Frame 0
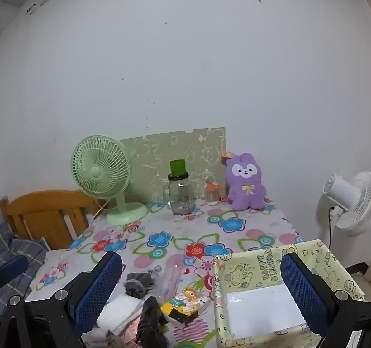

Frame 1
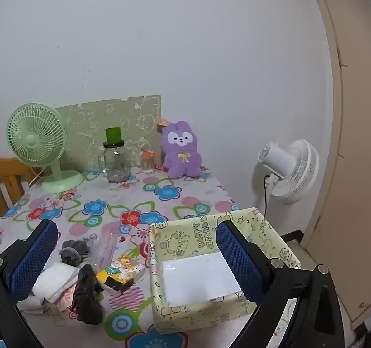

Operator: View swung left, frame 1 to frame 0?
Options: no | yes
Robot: yes
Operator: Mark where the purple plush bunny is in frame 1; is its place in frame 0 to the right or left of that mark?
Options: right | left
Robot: right
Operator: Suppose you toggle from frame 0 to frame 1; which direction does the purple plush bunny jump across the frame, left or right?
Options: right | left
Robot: left
